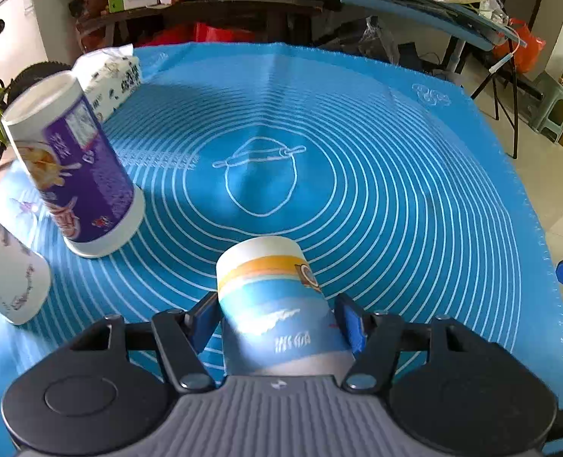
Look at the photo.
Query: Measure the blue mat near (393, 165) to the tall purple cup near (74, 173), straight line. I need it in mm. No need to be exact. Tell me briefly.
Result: They're about 270 mm apart.
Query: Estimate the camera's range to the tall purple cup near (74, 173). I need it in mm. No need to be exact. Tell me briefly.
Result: It's roughly 135 mm from the lens.
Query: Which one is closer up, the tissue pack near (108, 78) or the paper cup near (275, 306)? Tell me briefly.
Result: the paper cup
